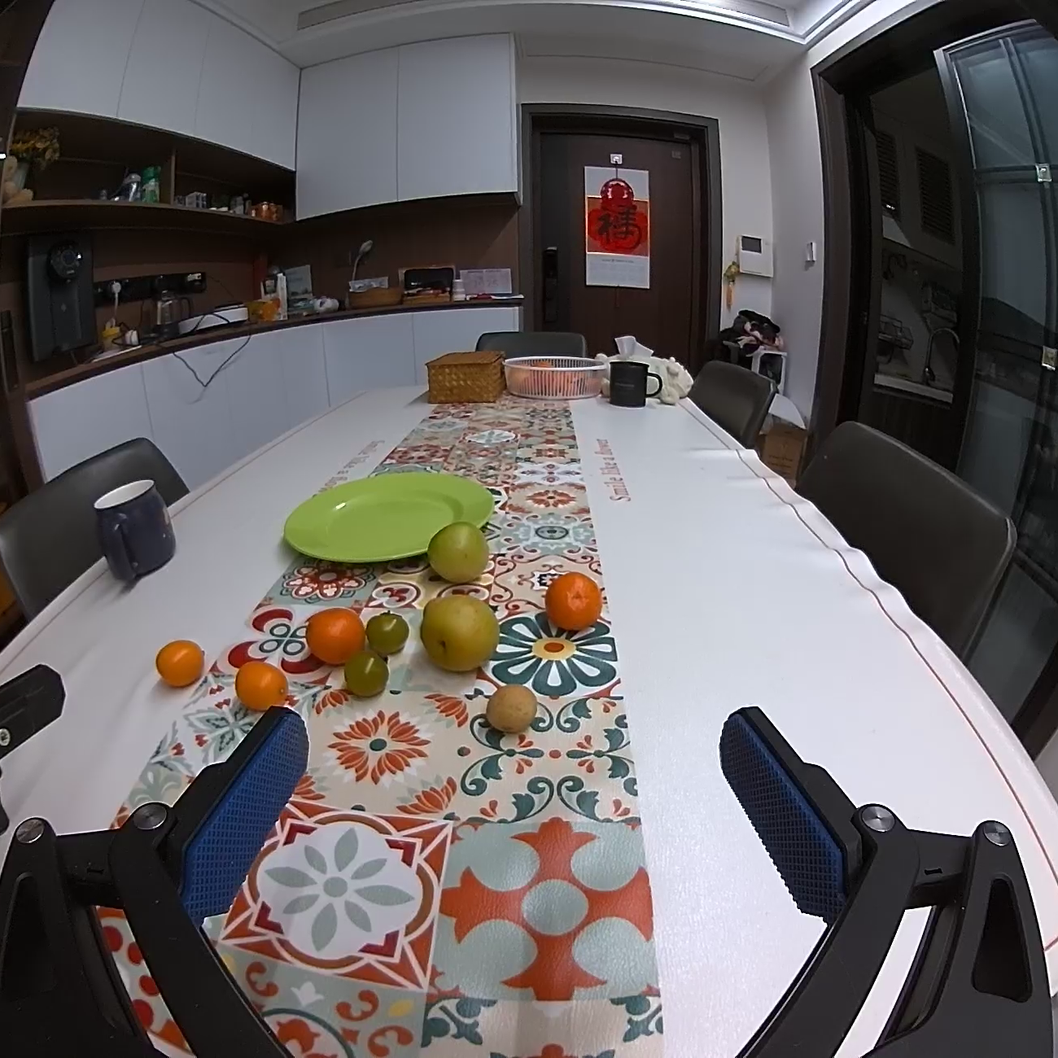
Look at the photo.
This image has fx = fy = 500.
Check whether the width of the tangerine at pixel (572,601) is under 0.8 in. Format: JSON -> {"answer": false}
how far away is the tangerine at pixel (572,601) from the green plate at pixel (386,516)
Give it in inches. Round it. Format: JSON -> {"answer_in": 11}
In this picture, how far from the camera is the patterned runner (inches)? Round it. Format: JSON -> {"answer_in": 7}
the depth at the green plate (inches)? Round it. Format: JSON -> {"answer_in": 21}
